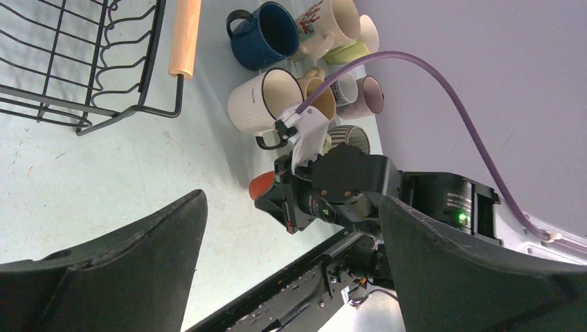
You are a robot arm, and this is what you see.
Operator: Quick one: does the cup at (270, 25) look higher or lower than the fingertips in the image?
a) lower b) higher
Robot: b) higher
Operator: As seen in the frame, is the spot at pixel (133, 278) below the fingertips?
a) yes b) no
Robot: a) yes
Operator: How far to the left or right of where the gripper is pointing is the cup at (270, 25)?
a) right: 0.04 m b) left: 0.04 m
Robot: b) left: 0.04 m
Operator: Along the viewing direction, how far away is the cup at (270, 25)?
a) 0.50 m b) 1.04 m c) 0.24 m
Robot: a) 0.50 m
